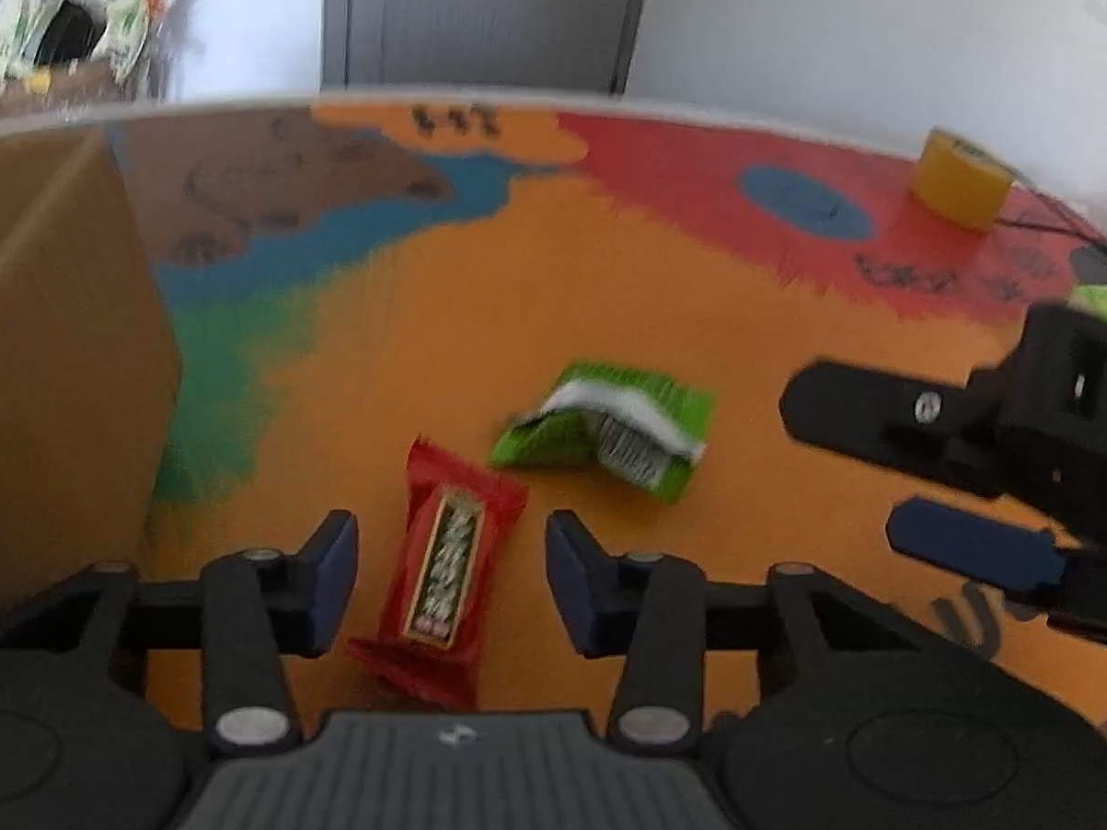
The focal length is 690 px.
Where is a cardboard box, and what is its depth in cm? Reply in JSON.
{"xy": [18, 456], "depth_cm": 9.5}
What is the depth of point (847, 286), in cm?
30.0
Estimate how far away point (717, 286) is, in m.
0.285
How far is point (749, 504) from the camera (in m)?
0.197
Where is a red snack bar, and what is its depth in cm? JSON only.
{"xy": [463, 511], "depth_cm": 16.6}
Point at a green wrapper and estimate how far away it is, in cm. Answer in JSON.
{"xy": [637, 423], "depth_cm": 18.0}
